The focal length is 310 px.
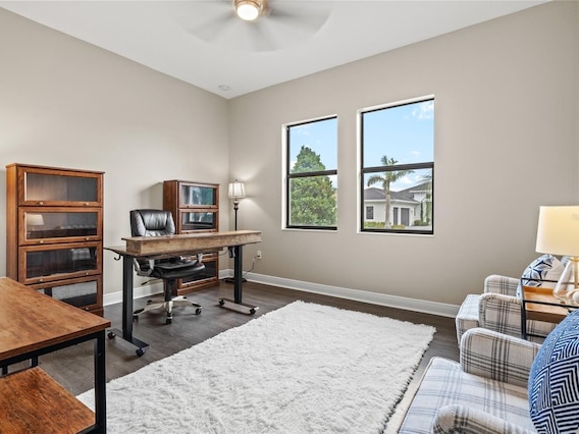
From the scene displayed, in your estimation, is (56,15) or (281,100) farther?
(281,100)

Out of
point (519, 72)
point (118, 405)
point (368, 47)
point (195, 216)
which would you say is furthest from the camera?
point (195, 216)

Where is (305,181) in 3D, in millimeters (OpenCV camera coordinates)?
(226, -514, 4472)

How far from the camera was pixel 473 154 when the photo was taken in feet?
10.3

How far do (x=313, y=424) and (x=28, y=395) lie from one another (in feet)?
4.18

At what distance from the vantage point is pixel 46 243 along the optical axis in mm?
2814

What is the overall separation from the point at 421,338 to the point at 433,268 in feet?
3.19

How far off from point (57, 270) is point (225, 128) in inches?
126

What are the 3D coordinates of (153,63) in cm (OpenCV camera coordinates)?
(-176, -197, 389)

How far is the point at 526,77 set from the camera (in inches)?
113

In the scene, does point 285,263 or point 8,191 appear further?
point 285,263

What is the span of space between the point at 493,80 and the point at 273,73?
259 centimetres

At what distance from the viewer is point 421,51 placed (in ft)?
11.2

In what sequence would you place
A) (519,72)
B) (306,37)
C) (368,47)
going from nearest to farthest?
(306,37) < (519,72) < (368,47)

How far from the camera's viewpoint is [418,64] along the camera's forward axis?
11.2 feet

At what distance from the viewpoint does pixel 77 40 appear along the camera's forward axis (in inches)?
130

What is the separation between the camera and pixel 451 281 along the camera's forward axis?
3.27 metres

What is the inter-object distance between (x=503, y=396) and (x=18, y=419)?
5.75 ft

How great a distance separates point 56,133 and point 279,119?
2749 millimetres

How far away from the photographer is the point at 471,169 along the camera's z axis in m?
3.15

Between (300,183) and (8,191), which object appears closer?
(8,191)

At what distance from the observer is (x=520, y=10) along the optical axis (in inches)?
114

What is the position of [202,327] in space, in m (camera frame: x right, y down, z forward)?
(-0.83, 1.05, 2.87)
